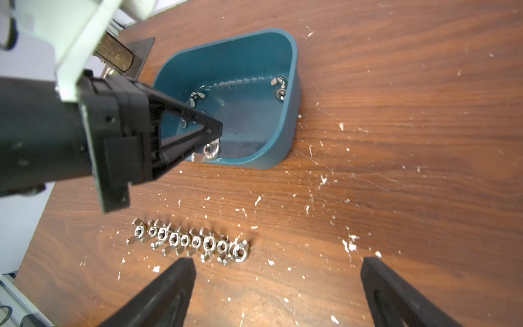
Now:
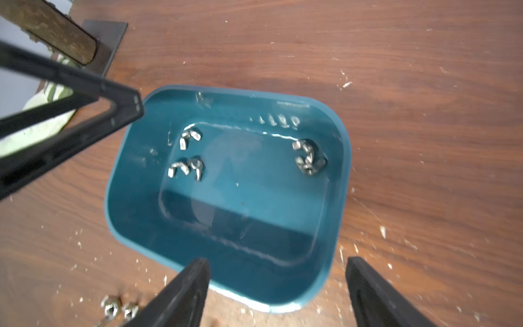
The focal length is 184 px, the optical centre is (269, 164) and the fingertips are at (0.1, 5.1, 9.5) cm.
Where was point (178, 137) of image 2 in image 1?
[189, 98]
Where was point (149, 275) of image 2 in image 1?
[168, 202]
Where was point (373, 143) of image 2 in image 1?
[331, 67]
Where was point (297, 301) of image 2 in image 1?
[264, 148]
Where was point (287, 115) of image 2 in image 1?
[261, 52]
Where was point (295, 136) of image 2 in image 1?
[272, 74]
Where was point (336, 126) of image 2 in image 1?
[290, 42]
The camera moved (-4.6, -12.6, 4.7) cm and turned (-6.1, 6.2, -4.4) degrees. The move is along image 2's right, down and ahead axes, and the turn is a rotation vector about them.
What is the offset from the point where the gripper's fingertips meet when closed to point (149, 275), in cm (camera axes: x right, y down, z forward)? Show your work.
In image 1: (168, 202)
Lens distortion: small
With the camera's turn undone = (168, 202) rotated by (6.1, -6.2, 4.4) degrees = (140, 175)
Disparity in y = 175 - 275 = -100 px
Pixels from centre = 175 - 164 = 11 px
Depth = (focal length · move down - pixels from centre · move ahead) / disparity = (184 · (-12.6) - 11 · 4.7) / (-100) = (-2318.4 - 51.7) / (-100) = -2370.1 / (-100) = 23.7 cm
Right of the camera ≈ -15.5 cm
Down from the camera ≈ 13.4 cm
From the fingertips = (right, down, depth) - fingertips = (-15.5, 13.4, 23.7) - (0.1, 5.1, 9.5) = (-15.6, 8.3, 14.2) cm
Between the fingers? no
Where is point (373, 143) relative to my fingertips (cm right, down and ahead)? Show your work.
In image 1: (331, 67)
Lens distortion: small, but non-square pixels can throw off triangulation
Estimated depth ≈ 20.6 cm
Right of the camera ≈ 11.6 cm
Down from the camera ≈ -2.2 cm
From the fingertips = (right, down, depth) - fingertips = (11.6, -2.2, 20.6) - (0.1, 5.1, 9.5) = (11.5, -7.3, 11.1) cm
Between the fingers? no
